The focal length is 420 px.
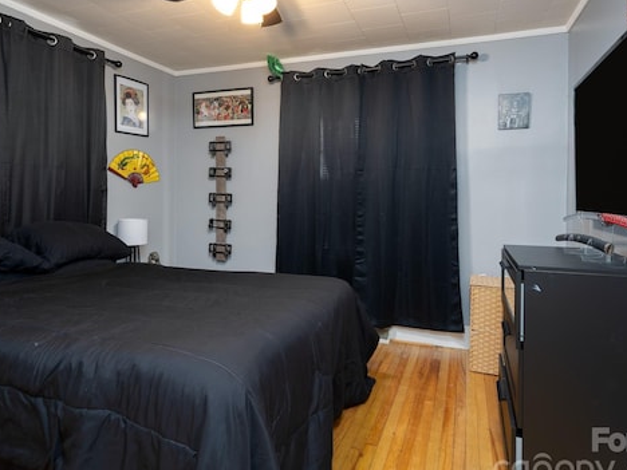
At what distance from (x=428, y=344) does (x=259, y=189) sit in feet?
6.70

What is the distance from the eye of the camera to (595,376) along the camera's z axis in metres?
1.49

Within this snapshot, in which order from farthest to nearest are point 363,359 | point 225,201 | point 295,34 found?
point 225,201 → point 295,34 → point 363,359

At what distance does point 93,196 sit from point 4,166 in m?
0.67

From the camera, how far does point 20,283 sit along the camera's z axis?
2210 mm

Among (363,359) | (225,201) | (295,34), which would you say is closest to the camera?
(363,359)

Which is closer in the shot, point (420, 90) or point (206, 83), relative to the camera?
point (420, 90)

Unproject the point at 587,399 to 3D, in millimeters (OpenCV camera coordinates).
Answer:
(940, 565, 1504)

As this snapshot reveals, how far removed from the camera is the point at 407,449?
2.07m

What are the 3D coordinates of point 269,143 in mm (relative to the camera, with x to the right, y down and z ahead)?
(-414, -865, 3965)

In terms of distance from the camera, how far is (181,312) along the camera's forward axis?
1.72 meters

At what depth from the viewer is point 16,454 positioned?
52.4 inches

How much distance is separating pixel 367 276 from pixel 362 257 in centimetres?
16

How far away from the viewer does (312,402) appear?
1682mm

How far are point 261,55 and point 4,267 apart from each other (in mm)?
2616

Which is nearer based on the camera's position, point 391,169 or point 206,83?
point 391,169

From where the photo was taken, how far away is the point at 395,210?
351cm

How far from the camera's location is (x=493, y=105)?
131 inches

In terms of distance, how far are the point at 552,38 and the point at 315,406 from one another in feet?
10.3

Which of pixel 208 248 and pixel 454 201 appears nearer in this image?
pixel 454 201

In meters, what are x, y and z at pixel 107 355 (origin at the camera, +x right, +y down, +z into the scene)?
(-0.63, 0.37, 1.28)

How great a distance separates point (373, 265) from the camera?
3562mm

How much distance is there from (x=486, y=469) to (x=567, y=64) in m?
2.82
